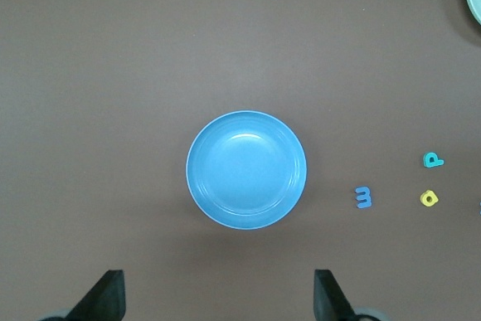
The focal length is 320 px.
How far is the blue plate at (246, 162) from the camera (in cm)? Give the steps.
True size ≈ 19.9 cm
Edge pixels: (186, 170), (306, 170)
Apparent size = 306 − 186 = 120 px
Depth = focal length × true size ÷ apparent size = 320 × 19.9 ÷ 120 = 53.1 cm
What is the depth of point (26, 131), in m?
0.548
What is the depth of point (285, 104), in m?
0.547
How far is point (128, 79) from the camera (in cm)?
54.1
